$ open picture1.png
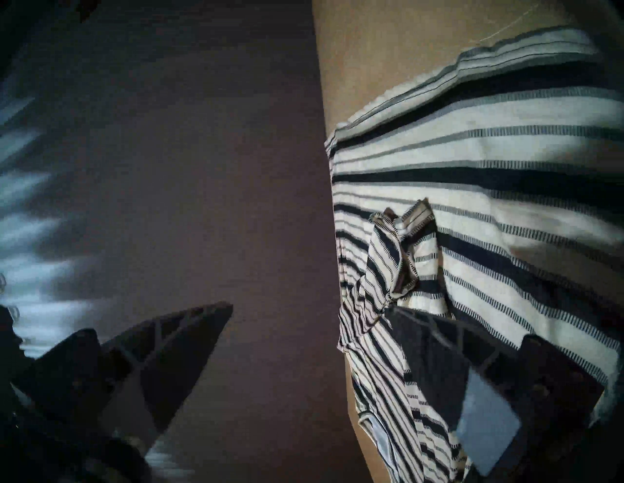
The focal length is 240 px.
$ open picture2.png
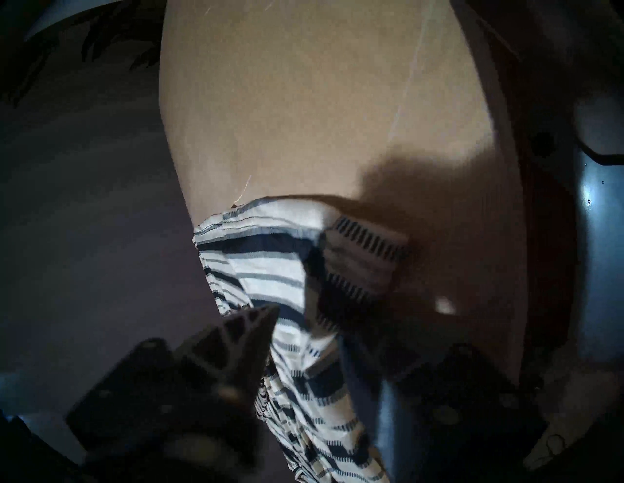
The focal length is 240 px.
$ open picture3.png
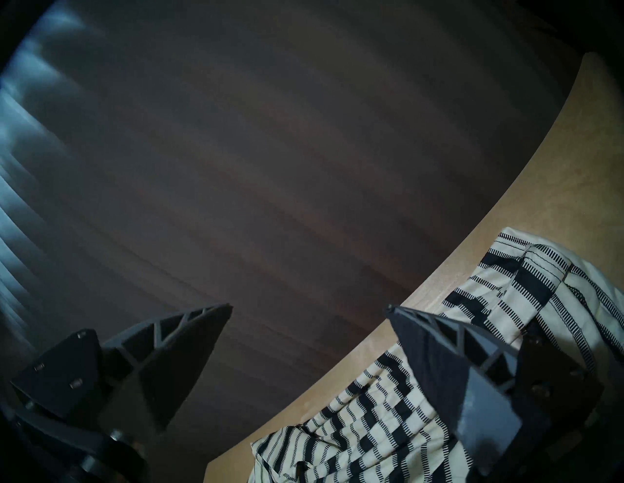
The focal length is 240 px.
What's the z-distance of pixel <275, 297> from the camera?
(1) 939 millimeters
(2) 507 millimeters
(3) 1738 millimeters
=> (1) 939 millimeters
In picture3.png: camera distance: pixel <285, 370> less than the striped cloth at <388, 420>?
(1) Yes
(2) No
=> (2) No
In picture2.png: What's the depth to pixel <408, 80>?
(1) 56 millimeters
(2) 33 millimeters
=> (1) 56 millimeters
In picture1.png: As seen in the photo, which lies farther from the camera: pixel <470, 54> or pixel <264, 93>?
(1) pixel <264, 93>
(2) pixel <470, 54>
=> (1) pixel <264, 93>
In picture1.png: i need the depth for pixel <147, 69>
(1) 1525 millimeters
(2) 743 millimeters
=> (2) 743 millimeters
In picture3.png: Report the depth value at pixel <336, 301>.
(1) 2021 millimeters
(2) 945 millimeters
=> (2) 945 millimeters
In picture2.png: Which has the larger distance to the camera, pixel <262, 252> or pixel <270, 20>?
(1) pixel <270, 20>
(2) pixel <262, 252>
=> (2) pixel <262, 252>
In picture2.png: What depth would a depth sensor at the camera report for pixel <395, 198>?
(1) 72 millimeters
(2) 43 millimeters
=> (1) 72 millimeters
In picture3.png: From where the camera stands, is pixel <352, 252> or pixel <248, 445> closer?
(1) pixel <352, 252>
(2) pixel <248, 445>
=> (2) pixel <248, 445>
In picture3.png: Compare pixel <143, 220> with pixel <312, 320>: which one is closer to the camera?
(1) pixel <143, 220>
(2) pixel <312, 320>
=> (1) pixel <143, 220>
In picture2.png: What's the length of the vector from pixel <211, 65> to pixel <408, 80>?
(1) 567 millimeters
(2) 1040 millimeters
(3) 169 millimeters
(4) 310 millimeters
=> (3) 169 millimeters
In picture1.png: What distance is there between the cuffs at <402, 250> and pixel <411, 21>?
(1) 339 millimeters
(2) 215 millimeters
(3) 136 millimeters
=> (2) 215 millimeters
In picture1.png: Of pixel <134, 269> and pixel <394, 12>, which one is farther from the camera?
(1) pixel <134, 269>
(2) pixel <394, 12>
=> (1) pixel <134, 269>
